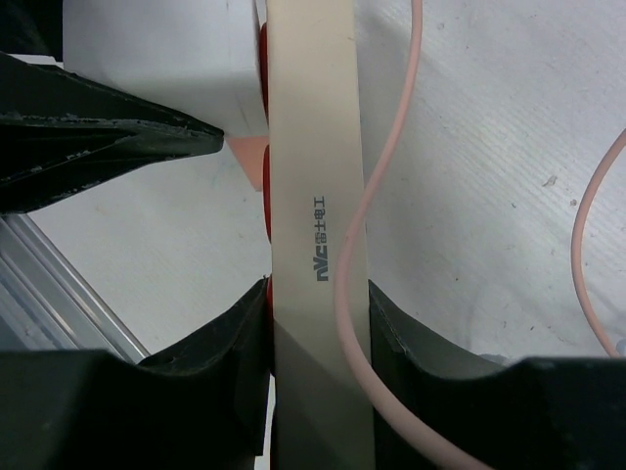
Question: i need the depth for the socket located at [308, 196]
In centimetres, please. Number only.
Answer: 11.3

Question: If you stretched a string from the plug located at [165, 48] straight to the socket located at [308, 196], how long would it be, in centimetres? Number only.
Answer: 6.1

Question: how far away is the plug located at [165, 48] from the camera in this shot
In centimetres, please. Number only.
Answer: 11.2

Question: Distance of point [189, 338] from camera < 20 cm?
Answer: Yes

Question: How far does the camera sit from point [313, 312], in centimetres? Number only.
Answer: 11.1

